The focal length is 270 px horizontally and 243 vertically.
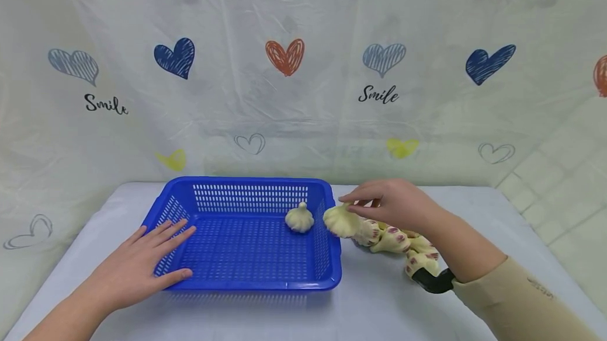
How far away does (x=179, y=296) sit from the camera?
485 mm

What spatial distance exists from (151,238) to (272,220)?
0.835 ft

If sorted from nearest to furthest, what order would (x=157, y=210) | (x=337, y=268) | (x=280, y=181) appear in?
1. (x=337, y=268)
2. (x=157, y=210)
3. (x=280, y=181)

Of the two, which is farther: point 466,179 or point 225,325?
point 466,179

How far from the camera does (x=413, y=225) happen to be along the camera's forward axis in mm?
369

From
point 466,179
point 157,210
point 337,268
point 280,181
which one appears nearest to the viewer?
point 337,268

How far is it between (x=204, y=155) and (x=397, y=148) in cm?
50.0

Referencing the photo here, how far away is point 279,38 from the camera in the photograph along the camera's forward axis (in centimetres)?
53.4

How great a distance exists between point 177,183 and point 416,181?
0.61 m

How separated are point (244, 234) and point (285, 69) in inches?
15.75

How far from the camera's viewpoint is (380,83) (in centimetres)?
59.3

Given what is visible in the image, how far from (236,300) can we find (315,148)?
43.1cm

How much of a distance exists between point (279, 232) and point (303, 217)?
0.07 m

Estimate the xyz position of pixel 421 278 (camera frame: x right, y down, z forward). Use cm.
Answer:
(17.2, 17.5, 39.6)

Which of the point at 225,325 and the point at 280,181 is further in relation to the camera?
the point at 280,181

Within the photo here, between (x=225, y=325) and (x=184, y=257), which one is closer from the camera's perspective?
(x=225, y=325)

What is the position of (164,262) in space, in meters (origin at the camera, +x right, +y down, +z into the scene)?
(-0.261, 0.193, 0.511)

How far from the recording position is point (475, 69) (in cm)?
56.1

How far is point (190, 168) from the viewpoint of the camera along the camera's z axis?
27.13 inches

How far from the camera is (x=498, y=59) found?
54.1 centimetres

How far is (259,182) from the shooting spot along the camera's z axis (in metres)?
0.61

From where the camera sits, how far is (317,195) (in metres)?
0.60

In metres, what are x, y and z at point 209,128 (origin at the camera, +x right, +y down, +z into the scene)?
(-0.232, -0.114, 0.679)
